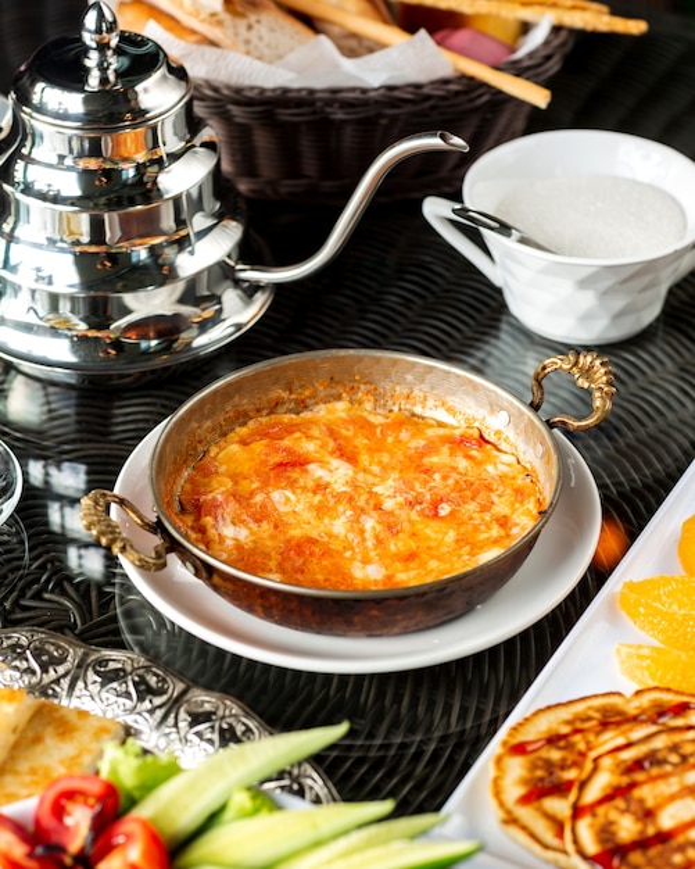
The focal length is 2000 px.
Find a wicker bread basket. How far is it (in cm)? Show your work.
Pixel: (364, 128)
Opposite edges: (222, 153), (561, 64)
Apparent size = √((561 − 222)² + (153 − 64)²) = 350 px
Physical size ≈ 19.6 cm
Distance = focal length × physical size ÷ apparent size = 2000 × 19.6 ÷ 350 = 112.0 cm
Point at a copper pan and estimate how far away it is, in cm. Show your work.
Pixel: (386, 392)
Opposite edges: (90, 529), (606, 412)
Apparent size = √((606 − 90)² + (529 − 412)²) = 529 px
Physical size ≈ 24.2 cm
Distance = focal length × physical size ÷ apparent size = 2000 × 24.2 ÷ 529 = 91.5 cm
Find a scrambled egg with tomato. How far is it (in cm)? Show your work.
Pixel: (357, 499)
Opposite edges: (179, 499), (543, 499)
Apparent size = 543 − 179 = 364 px
Physical size ≈ 16.1 cm
Distance = focal length × physical size ÷ apparent size = 2000 × 16.1 ÷ 364 = 88.5 cm
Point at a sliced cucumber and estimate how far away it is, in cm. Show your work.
Pixel: (224, 778)
Opposite edges: (149, 819), (346, 722)
Apparent size = √((346 − 149)² + (819 − 722)²) = 220 px
Physical size ≈ 8.3 cm
Distance = focal length × physical size ÷ apparent size = 2000 × 8.3 ÷ 220 = 75.5 cm
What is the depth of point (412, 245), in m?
1.16
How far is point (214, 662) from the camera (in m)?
0.86
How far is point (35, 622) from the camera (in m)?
0.88
